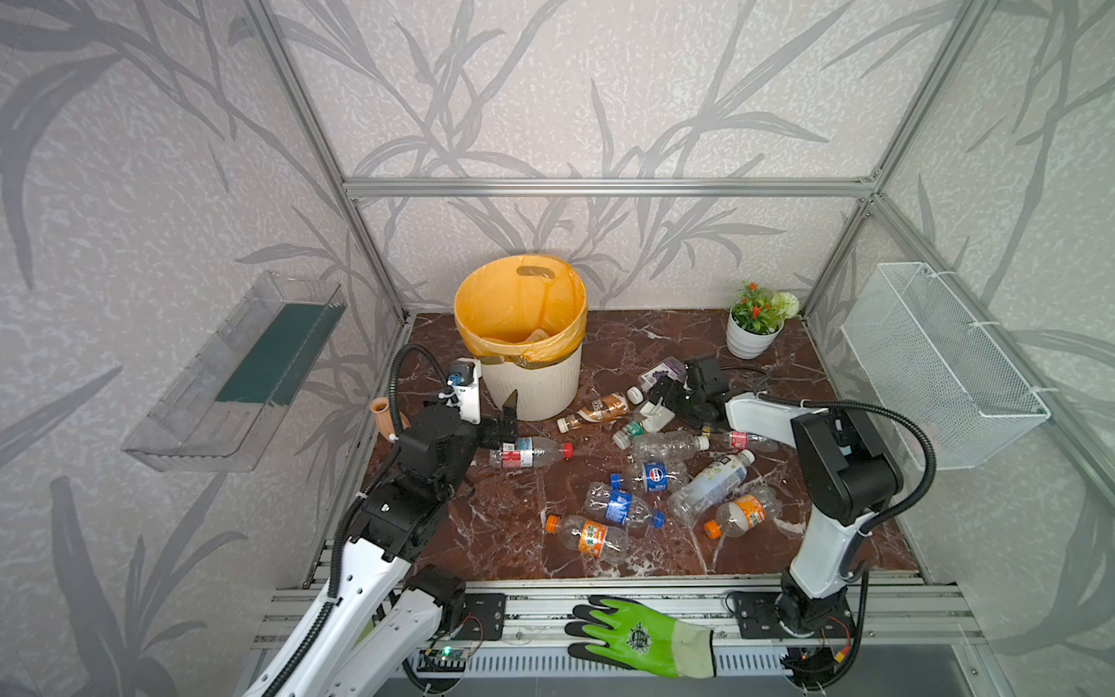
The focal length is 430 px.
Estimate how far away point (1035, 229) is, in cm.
64.9
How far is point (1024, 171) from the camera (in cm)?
66.6
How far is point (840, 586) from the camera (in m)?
0.636
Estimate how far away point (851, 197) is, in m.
0.997
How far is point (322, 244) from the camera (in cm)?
92.1
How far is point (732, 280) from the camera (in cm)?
120.1
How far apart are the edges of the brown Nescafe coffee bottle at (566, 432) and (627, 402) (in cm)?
15.3
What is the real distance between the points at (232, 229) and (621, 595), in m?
0.913
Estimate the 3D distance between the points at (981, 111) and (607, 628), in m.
1.092
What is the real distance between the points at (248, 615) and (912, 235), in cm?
140.9
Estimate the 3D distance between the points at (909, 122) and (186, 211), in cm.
126.1
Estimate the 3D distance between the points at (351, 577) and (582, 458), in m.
0.552
